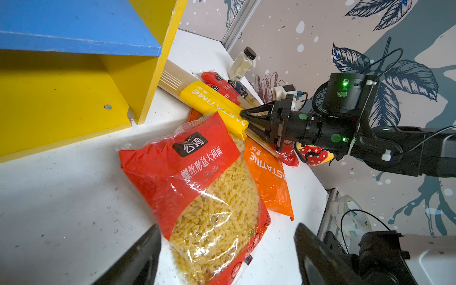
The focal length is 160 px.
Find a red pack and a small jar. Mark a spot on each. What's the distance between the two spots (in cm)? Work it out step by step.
Red pack: pixel (189, 173), depth: about 20.1 cm
Small jar: pixel (243, 63), depth: about 52.0 cm
Difference in the image plane: about 28.8 cm
Depth difference = 52.0 - 20.1 = 31.9 cm
Distance = sqrt(difference in the image plane^2 + depth difference^2) = sqrt(28.8^2 + 31.9^2) = 43.0 cm
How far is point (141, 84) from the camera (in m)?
0.23
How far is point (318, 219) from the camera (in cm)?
43.9
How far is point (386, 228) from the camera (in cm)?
50.9
